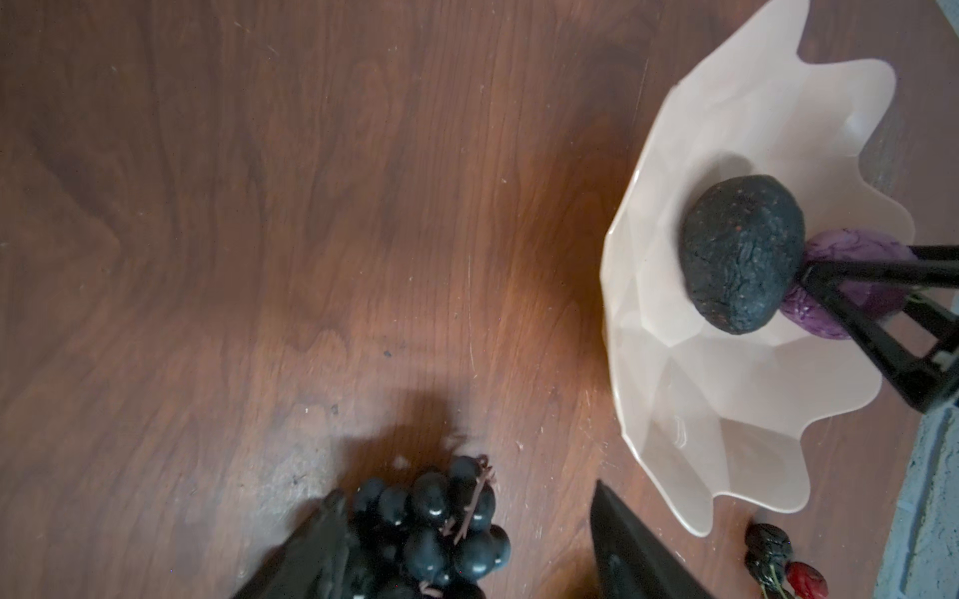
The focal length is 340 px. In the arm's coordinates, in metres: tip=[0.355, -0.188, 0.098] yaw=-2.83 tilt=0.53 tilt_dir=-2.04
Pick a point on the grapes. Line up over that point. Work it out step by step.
Grapes: pixel (441, 529)
Spot straight below the gripper: (405, 399)
Offset right in the image ≈ 0.004 m
Offset up in the image ≈ -0.038 m
Image right, in the arm's axes = (cos(yaw), sin(yaw)) = (cos(-2.83), sin(-2.83)) = (-0.952, -0.307)
Image up, in the arm's axes = (-sin(yaw), cos(yaw)) = (0.307, -0.952)
Move = offset right * image right + offset up * image up = 0.004 * (-0.952, -0.307) + (-0.038) * (0.307, -0.952) = (-0.015, 0.035) m
Goal = tip + move = (0.355, -0.188) + (-0.015, 0.035) = (0.340, -0.153) m
Distance to move = sqrt((-0.015)^2 + 0.035^2) = 0.038 m
Lined up before moving (within 0.02 m)? 0.038 >= 0.02, so no
